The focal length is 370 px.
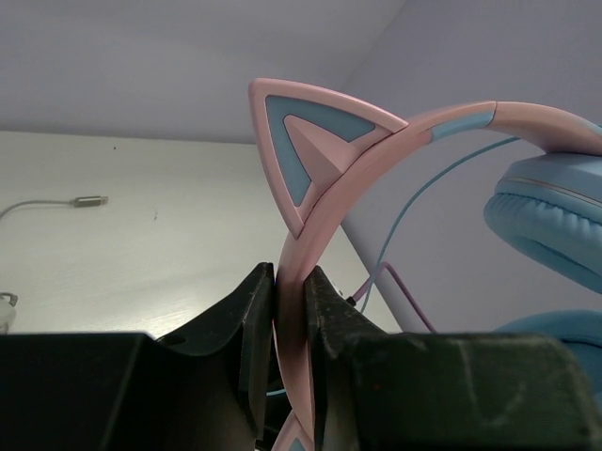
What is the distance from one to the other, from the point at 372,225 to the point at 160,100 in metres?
0.531

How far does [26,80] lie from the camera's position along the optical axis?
1.773ft

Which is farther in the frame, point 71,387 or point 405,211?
point 405,211

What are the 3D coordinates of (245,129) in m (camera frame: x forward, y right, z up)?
(0.868, -0.139, 0.240)

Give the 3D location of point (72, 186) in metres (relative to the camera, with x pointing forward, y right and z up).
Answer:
(0.595, -0.377, 0.072)

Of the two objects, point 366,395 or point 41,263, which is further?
point 41,263

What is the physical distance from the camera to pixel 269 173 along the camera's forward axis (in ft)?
0.403

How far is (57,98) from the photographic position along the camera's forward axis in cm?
58.6

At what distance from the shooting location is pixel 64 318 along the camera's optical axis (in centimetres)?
48.5

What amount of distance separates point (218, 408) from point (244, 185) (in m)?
0.783

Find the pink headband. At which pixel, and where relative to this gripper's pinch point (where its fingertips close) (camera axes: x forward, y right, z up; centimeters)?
[324,202], offset (-2.7, 1.3, 2.6)

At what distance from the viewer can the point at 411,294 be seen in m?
0.828

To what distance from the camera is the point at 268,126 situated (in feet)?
0.391

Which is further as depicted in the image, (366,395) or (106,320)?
(106,320)

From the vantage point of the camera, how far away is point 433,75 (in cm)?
73.8

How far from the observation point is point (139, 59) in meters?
0.597

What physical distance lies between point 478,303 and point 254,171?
562 millimetres

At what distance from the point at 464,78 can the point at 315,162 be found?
701 millimetres
